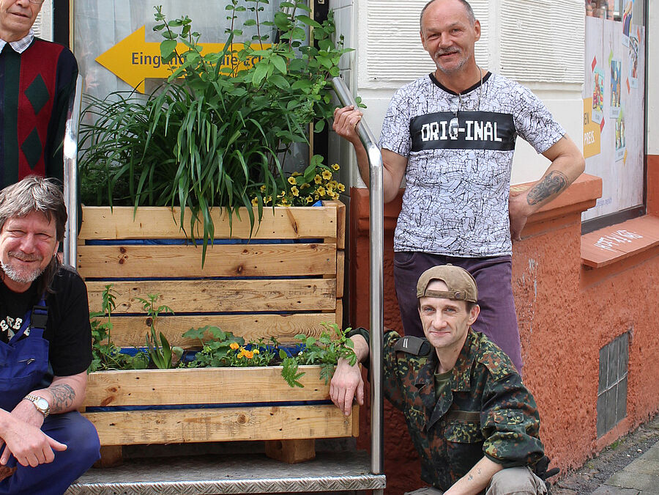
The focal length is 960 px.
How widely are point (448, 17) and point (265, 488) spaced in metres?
1.79

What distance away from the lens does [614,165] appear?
19.1 ft

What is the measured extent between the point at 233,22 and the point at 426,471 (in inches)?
85.3

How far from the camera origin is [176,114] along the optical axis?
3593 mm

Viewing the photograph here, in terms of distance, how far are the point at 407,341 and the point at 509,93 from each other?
103cm

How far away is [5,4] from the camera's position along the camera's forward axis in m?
3.34

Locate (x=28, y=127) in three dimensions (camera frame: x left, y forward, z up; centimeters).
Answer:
(108, 342, 43)

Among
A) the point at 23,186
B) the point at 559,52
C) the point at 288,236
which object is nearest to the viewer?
the point at 23,186

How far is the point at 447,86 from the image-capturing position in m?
3.65

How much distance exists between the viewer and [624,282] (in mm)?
5368

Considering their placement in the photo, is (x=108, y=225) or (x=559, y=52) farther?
(x=559, y=52)

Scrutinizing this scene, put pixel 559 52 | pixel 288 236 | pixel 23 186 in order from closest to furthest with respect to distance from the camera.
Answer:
pixel 23 186 → pixel 288 236 → pixel 559 52

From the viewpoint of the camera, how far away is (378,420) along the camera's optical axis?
3.35 m

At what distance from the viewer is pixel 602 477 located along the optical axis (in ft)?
15.8

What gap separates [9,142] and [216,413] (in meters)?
1.20

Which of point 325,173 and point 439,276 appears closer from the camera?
point 439,276

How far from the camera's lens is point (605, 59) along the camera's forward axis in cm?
561

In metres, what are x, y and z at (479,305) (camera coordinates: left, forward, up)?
(-0.58, 3.68, -0.22)

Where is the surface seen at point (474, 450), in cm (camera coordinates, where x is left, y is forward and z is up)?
(-48, 319, -67)

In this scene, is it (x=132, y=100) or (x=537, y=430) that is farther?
(x=132, y=100)

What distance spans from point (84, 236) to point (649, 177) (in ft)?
13.3

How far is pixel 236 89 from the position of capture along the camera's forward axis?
3.65 metres

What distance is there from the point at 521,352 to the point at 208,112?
174cm
